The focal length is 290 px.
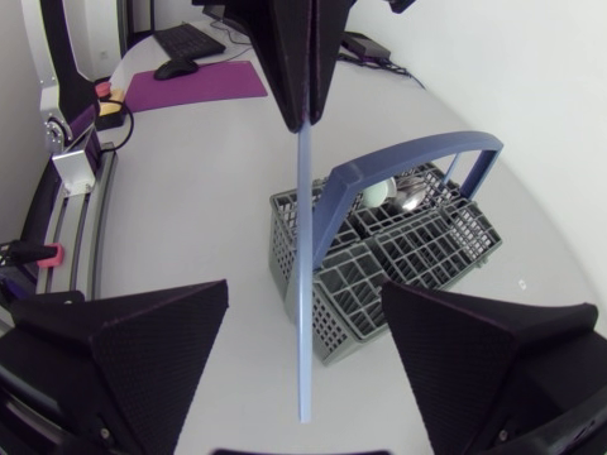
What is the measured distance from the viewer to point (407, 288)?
9.0 cm

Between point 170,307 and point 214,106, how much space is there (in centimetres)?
58.4

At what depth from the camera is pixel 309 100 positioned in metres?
0.10

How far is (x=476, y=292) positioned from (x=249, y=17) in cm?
42.9

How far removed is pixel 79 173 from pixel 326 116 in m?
0.49

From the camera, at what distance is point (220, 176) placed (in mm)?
431

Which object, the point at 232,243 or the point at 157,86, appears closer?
the point at 232,243

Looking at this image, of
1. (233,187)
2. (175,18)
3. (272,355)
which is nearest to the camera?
(272,355)

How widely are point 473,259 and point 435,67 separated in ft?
2.67

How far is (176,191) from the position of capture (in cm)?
39.9

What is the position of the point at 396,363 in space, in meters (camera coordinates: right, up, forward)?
(0.105, -0.157, 0.291)

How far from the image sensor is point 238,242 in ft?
1.19

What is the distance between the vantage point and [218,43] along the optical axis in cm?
75.6

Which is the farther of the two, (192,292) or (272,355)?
(272,355)

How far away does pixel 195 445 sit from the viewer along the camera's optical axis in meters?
0.21

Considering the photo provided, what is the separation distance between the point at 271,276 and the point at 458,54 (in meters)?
0.84

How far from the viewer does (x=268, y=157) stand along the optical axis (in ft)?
1.56

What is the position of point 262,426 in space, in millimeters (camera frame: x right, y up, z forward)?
(-41, -198, 233)

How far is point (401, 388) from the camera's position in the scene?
0.27 meters

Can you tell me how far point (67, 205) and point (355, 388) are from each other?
434 mm

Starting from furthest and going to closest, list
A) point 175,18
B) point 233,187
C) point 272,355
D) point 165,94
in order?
point 175,18, point 165,94, point 233,187, point 272,355

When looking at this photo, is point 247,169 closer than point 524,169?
Yes

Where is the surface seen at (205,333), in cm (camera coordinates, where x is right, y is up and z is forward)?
(-3.2, -3.5, 8.6)
